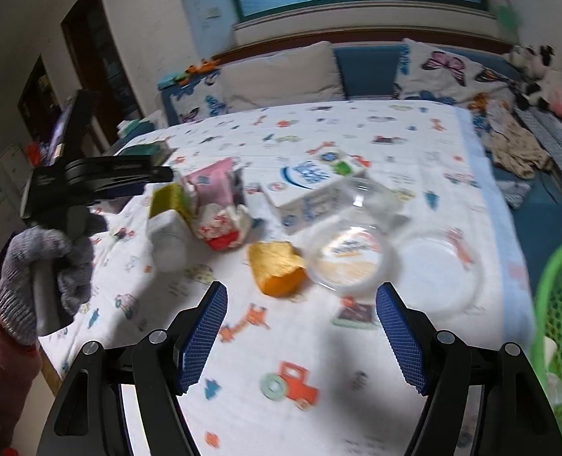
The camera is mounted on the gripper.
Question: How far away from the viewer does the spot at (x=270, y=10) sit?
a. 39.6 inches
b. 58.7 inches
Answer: b

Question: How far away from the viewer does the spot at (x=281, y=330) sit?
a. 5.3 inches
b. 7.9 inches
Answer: b

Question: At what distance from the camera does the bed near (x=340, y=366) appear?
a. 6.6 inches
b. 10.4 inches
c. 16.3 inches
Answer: a

